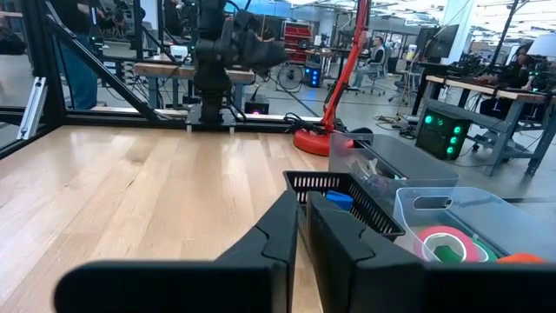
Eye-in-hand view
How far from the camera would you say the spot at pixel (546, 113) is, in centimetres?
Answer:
280.1 cm
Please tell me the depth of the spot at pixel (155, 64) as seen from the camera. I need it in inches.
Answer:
75.8 in
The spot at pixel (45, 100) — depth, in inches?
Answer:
25.1 in
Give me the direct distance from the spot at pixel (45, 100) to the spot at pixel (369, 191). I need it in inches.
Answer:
28.5 in
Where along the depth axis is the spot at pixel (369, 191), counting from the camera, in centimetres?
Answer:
39.4 cm
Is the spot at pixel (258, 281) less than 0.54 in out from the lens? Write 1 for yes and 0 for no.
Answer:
0
